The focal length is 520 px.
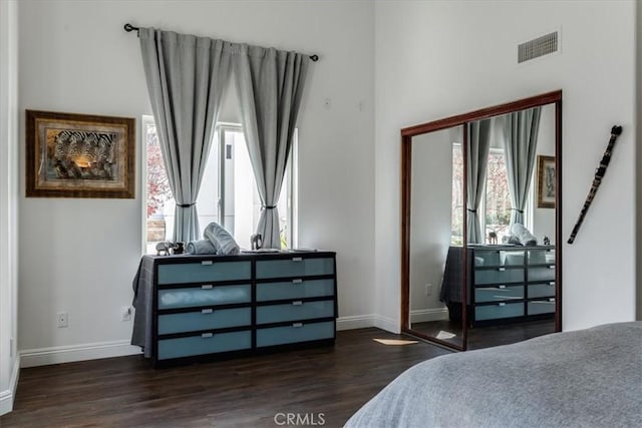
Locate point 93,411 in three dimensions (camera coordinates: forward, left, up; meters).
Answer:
(2.98, 1.31, -1.14)

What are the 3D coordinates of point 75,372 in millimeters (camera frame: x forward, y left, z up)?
(3727, 1763, -1139)

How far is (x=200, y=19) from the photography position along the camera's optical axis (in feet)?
14.7

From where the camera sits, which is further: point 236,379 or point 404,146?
point 404,146

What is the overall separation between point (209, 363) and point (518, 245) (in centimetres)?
247

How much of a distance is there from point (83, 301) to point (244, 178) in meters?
1.69

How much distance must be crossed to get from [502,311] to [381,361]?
1003 mm

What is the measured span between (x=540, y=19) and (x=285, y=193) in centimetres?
259

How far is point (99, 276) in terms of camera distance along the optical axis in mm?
4113

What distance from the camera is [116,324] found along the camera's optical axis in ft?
13.7

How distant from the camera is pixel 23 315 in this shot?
385 cm

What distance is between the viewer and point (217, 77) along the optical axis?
4492mm

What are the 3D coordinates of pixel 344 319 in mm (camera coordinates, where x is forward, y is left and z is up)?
(5133, -233, -1043)

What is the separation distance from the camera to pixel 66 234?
13.1ft

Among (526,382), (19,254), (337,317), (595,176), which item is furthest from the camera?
(337,317)

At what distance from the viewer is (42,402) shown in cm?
311

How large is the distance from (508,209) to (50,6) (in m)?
3.79

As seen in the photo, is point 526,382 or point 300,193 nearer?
point 526,382

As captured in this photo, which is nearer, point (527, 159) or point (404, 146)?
point (527, 159)

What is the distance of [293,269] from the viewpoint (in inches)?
171

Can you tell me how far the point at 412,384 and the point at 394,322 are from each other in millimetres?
3662

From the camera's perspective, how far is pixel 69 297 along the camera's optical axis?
13.1 feet

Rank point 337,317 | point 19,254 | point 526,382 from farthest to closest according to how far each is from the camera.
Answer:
point 337,317
point 19,254
point 526,382
